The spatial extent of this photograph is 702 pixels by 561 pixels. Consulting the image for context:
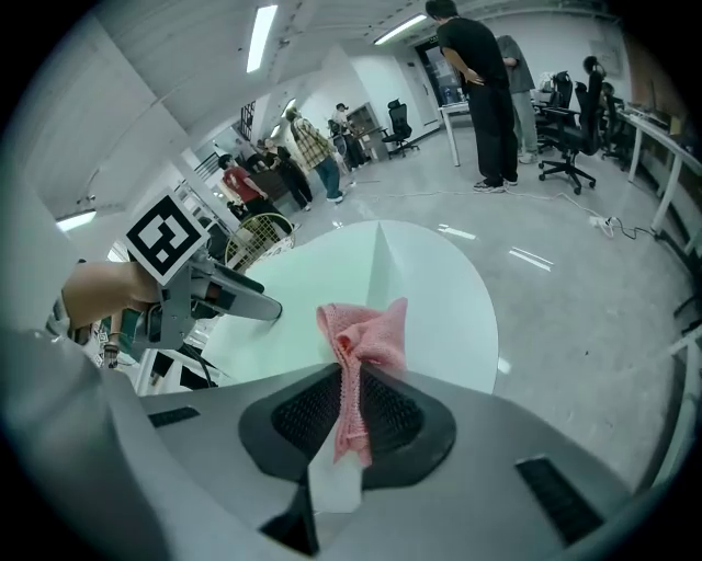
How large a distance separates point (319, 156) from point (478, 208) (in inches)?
85.59

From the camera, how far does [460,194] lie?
1.287 metres

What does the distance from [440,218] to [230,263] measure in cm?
321.2

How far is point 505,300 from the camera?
64.6cm

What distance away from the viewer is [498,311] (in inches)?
25.09

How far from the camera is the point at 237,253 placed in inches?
102.87

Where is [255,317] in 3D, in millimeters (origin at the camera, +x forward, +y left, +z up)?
(164, 106, -39)

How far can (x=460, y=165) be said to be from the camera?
1620 mm

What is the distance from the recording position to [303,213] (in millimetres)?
3035

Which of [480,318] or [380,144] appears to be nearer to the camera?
[480,318]

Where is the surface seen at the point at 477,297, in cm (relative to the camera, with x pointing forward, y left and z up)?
(16.0, -14.1, -1.8)

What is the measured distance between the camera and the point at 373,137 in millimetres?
2828

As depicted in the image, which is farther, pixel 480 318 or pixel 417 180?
pixel 417 180

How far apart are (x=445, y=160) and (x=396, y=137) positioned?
56.06 inches

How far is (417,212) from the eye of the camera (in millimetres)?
1422

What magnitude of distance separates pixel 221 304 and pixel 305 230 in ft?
8.111

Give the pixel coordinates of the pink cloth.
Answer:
[366, 335]

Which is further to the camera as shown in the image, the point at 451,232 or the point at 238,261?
the point at 238,261
